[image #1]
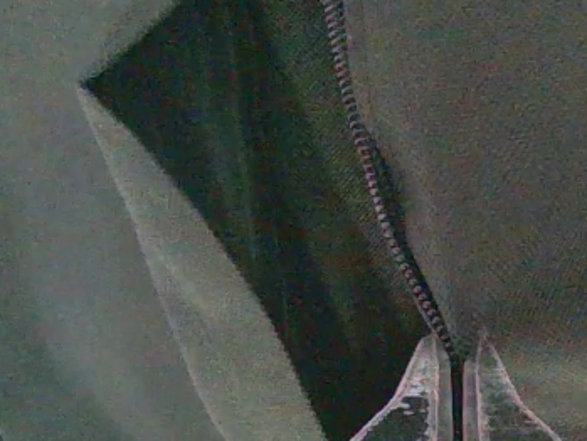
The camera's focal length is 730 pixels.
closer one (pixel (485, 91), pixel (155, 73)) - pixel (485, 91)
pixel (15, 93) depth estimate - 25.9 cm
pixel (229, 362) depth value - 19.8 cm
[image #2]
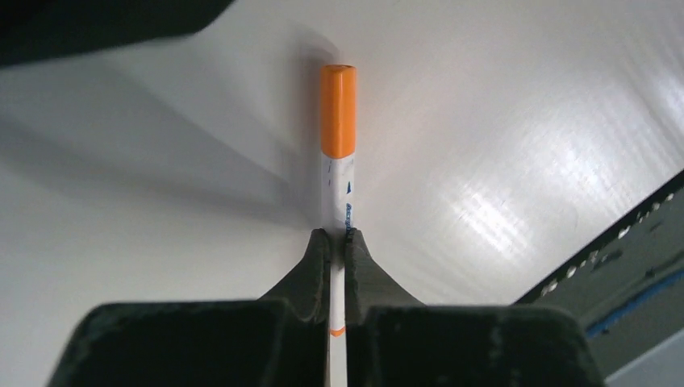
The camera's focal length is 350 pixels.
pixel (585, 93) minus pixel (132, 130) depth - 2.1 cm
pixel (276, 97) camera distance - 12.6 cm
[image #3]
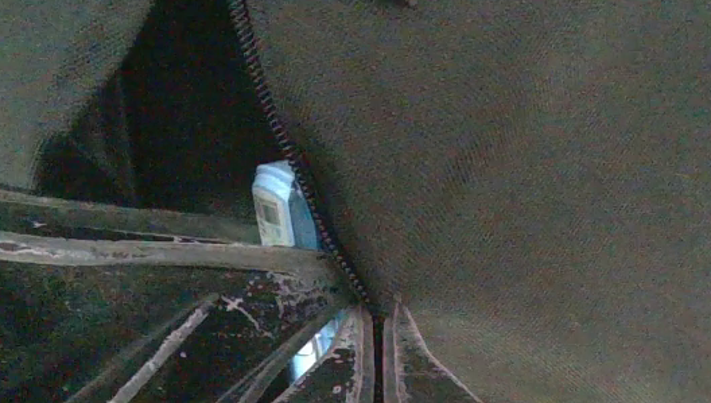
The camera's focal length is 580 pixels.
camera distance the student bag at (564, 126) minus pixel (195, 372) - 5.4 cm
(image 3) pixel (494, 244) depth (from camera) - 18.0 cm
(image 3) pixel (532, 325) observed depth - 18.9 cm
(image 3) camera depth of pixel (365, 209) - 16.7 cm
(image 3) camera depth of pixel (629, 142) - 18.0 cm
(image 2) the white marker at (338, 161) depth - 12.7 cm
